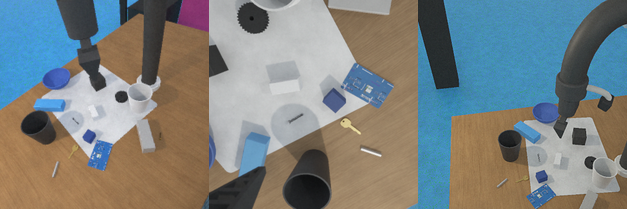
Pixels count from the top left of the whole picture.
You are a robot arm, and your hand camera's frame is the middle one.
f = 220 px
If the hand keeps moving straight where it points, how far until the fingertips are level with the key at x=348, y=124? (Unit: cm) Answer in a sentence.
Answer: The fingertips would draw even with the key at x=348, y=124 after a forward move of 30.3 centimetres.
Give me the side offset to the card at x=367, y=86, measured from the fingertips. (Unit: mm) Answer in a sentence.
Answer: The side-to-side move that centers the gripper on the card at x=367, y=86 is 41 millimetres right.
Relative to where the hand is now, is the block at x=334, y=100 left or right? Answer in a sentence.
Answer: Relative to the end effector, the block at x=334, y=100 falls on the left.
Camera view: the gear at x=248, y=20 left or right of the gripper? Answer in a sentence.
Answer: With the gripper as reference, the gear at x=248, y=20 sits to the left.
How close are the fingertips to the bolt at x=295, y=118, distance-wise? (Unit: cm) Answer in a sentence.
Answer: The straight-line distance between the gripper tips and the bolt at x=295, y=118 is 33.2 centimetres.
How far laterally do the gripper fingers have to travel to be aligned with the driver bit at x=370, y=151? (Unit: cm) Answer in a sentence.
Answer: Measured sideways from the fingers, the position of the driver bit at x=370, y=151 is 5.4 centimetres right.
